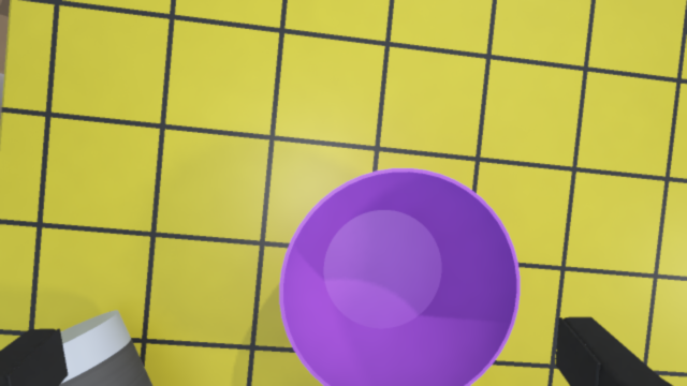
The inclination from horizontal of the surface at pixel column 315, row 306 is 60 degrees.
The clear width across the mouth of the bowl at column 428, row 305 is 10.7 cm.
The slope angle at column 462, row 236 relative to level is 62 degrees.
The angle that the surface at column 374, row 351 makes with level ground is 59 degrees.
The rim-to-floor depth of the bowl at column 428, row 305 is 4.9 cm.
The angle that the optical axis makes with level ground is 84 degrees.
